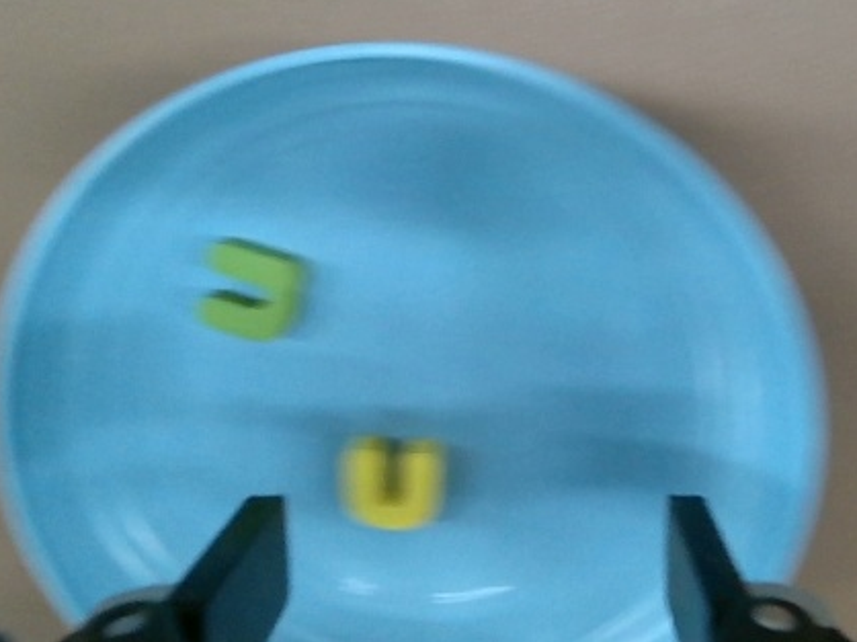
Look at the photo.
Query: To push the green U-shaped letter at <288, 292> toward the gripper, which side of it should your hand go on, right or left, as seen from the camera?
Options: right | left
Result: left
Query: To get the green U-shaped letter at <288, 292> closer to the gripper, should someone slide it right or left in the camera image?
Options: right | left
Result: right
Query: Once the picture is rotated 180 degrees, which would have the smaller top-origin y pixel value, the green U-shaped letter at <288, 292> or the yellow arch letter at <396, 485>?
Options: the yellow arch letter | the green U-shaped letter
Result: the yellow arch letter
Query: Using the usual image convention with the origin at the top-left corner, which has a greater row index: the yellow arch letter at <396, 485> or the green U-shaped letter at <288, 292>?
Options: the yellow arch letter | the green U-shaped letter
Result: the yellow arch letter
